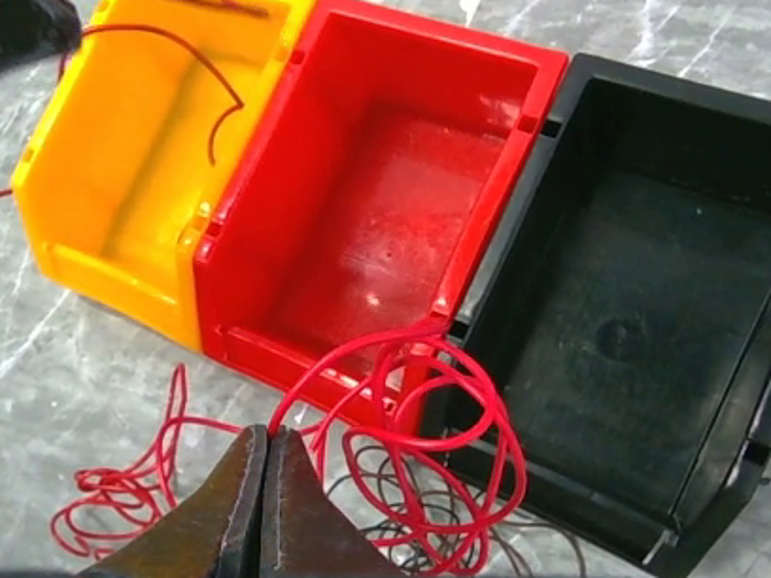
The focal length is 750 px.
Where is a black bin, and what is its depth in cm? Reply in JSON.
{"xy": [675, 248], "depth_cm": 34.5}
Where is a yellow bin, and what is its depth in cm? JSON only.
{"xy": [118, 186], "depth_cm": 44.5}
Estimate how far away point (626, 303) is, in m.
0.348
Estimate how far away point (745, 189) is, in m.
0.320
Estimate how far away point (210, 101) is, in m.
0.447
